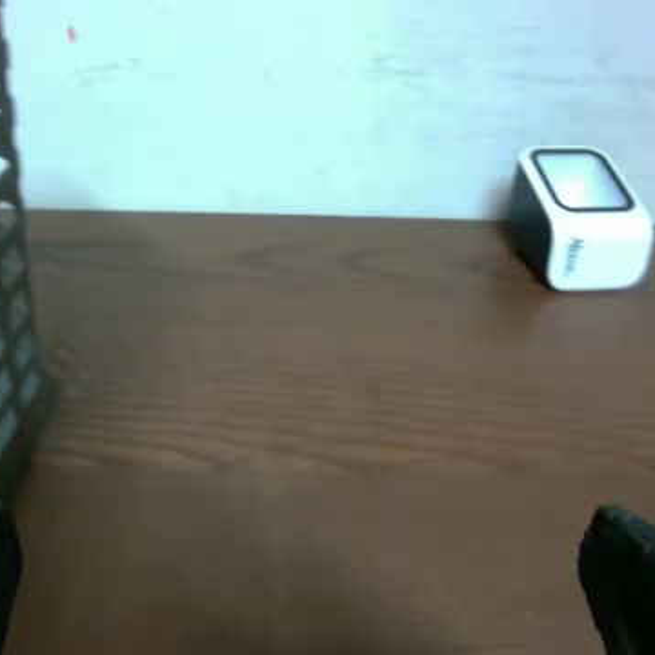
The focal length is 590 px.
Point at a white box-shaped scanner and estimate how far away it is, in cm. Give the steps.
Position in the image: (581, 224)
Edges: (508, 219), (650, 219)
Size in the image = 650 - 508 = 142 px
Actual size ≈ 11.7 cm
Depth = focal length · actual size / size in the image = 590 · 11.7 / 142 = 48.6 cm
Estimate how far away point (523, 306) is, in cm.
47.6
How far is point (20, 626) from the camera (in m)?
0.247
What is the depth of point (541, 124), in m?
0.568
